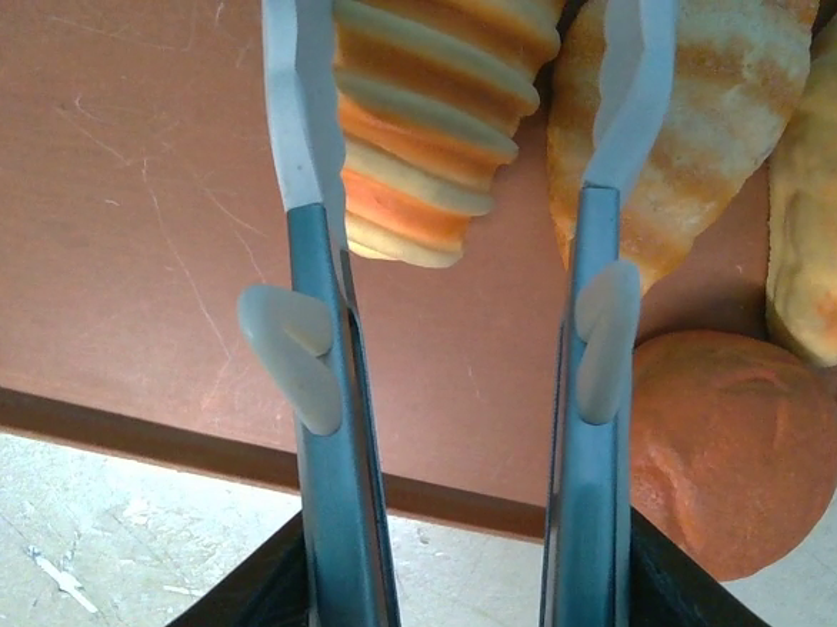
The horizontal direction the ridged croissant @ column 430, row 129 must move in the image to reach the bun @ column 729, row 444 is right.
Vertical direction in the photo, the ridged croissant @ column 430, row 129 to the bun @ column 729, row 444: down.
